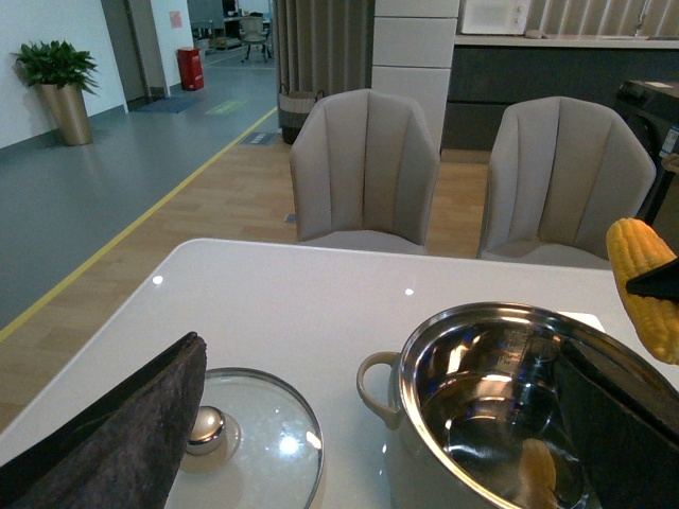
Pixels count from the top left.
Question: Depth to the pot seen at 425,350, please. In inches, please. No need to be exact.
Answer: 17 inches or so.

Question: How far back from the lens is the spot at 611,448 (inches)? No need to be exact.
Answer: About 3 inches from the camera.

Question: What's the range from the camera to the spot at 176,380 (inches)? No need to be exact.
Answer: Depth: 3 inches.

Question: how far is it the spot at 317,329 to the pot seen at 425,350
In inches, please. No need to be exact.
Answer: ~10 inches

Question: What's the camera's distance to the spot at 317,329 (inches)? No need to be exact.
Answer: 26 inches.

Question: What distance separates the spot at 218,450 from the camera (inches)? No need to be exact.
Answer: Estimated at 17 inches.

Question: How far from the camera would you say the spot at 639,178 is (inches)? No need to be exact.
Answer: That's 51 inches.

